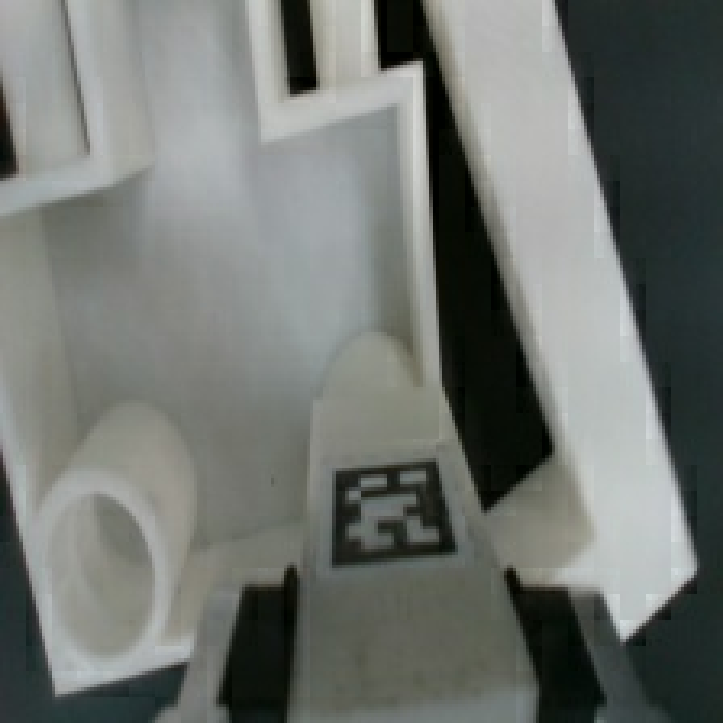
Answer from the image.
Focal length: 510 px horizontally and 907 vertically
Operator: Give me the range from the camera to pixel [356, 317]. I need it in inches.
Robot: 5.7 in
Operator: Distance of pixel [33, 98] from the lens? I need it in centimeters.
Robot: 11.6 cm
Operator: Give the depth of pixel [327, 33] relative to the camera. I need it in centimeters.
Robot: 11.5 cm
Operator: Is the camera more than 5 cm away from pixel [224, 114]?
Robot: Yes
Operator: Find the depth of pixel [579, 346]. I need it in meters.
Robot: 0.119 m
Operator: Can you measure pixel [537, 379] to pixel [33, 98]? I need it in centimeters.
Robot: 12.3 cm
